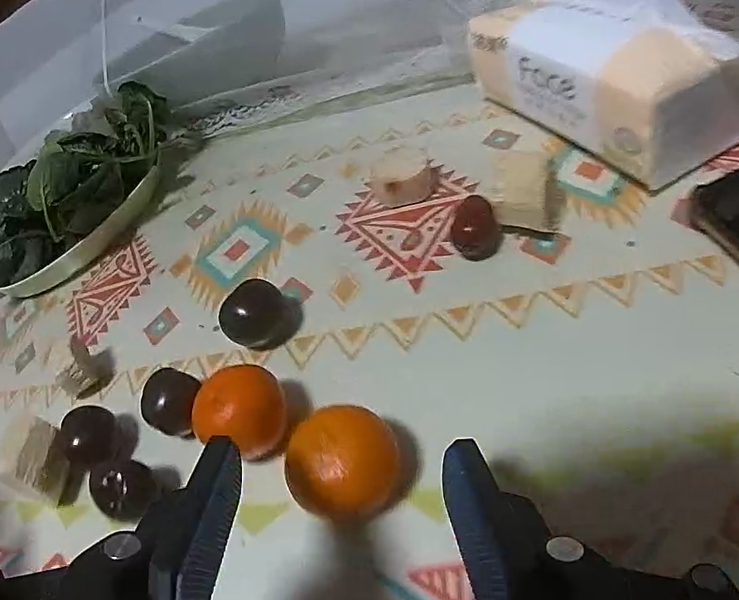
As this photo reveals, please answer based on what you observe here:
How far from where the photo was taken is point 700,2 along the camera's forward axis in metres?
0.354

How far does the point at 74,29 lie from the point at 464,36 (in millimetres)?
410

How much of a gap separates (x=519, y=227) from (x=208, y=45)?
27.0cm

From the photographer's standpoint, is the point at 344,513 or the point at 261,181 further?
the point at 261,181

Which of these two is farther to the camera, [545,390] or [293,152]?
[293,152]

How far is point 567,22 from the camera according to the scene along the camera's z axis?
0.215 meters

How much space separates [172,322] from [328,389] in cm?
10.1

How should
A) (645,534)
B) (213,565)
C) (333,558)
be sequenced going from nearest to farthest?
(213,565)
(645,534)
(333,558)

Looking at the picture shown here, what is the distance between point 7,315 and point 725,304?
0.432 meters

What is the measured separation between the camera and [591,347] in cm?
16.5

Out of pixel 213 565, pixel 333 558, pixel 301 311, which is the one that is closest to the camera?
pixel 213 565

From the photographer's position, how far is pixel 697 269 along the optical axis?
0.562ft

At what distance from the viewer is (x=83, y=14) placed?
1.346 feet

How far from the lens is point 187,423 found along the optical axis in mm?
179

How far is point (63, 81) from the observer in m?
0.451

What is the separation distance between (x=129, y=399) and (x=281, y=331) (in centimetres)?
7.9

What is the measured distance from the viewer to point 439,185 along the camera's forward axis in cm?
25.2

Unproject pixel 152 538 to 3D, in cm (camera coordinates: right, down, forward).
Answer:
(-3.7, 4.1, 7.5)

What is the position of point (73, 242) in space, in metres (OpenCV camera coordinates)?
(-0.199, -0.041, 0.301)

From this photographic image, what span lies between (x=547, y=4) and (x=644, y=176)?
11.6 centimetres

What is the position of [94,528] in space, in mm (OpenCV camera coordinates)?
(-110, 92, 169)

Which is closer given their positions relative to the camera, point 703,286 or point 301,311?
point 703,286

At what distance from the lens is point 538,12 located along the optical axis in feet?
0.767
